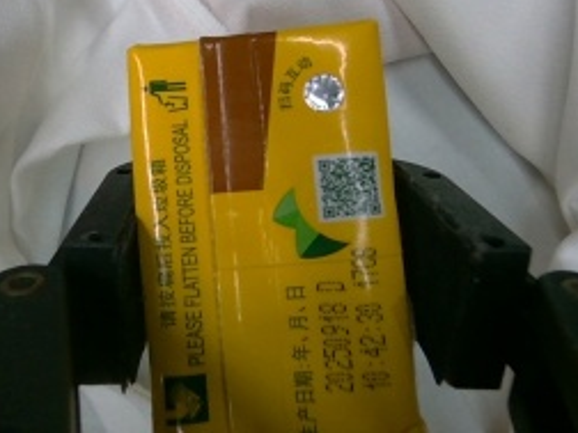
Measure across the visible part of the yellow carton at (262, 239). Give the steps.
Physical size ≈ 3.9 cm
Edge pixels: (140, 252), (398, 226)
Size in pixels = √((398 − 140)² + (252 − 226)²) = 259 px
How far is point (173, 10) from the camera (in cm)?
16.4
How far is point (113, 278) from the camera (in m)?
0.07
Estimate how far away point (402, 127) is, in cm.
18.9
